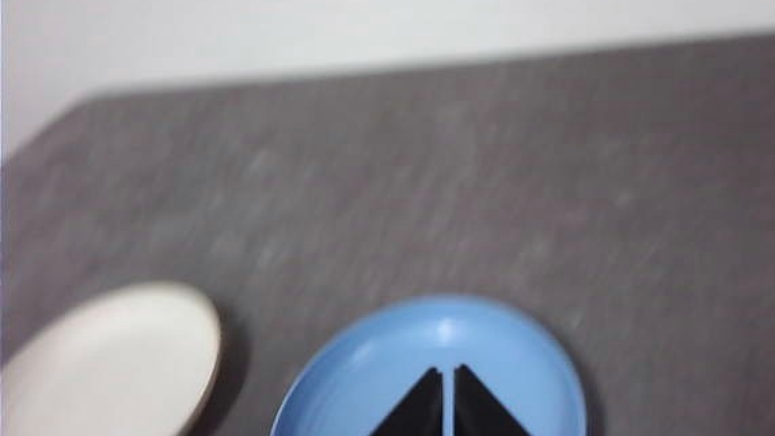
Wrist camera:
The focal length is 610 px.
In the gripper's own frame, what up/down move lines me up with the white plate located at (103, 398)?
down by 212 mm

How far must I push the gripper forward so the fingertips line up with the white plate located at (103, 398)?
292 mm

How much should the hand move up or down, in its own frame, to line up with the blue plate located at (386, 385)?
down by 179 mm

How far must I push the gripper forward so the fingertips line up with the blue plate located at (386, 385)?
260 mm

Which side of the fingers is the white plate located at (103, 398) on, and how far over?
left by 262 mm

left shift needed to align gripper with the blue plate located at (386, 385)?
yes

